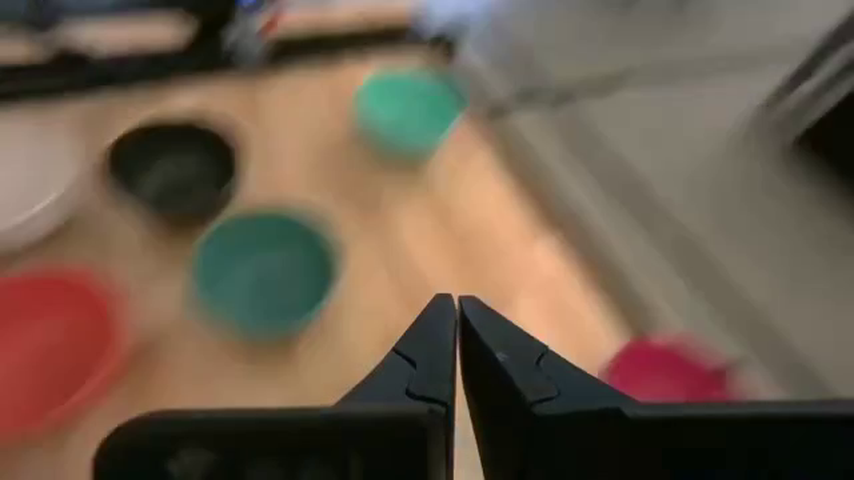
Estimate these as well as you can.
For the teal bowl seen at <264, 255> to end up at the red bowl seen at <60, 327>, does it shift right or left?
Left.

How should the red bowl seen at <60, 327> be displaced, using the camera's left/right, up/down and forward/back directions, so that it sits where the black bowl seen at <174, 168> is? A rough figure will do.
2 inches right, 7 inches up and 4 inches forward.

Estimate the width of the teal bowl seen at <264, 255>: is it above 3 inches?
Yes.

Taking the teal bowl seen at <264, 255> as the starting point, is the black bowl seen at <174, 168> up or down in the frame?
Up.

